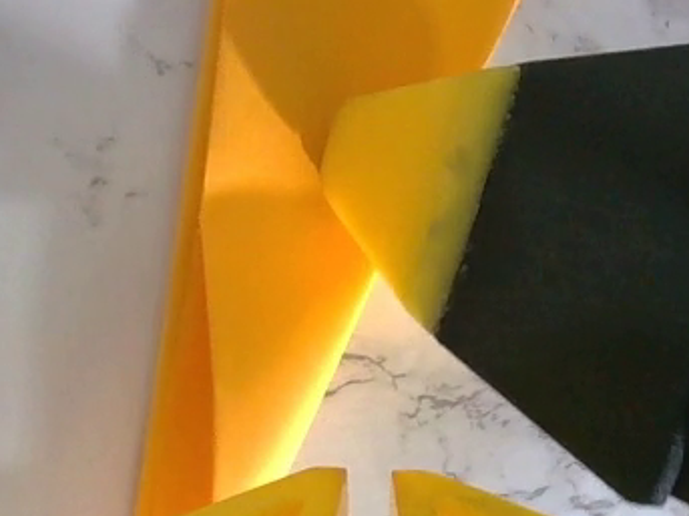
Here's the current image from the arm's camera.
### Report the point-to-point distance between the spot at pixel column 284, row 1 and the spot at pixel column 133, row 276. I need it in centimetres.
~4.9 cm

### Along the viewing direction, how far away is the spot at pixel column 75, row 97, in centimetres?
~10.7 cm

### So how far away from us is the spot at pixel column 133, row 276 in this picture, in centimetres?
~11.5 cm

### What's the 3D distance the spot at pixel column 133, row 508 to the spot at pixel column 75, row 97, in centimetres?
~6.1 cm

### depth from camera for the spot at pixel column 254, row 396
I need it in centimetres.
~12.6 cm

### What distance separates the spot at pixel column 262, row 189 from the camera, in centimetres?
~12.4 cm

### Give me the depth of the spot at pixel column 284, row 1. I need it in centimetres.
~12.3 cm

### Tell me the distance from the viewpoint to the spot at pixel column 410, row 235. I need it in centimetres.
~10.4 cm

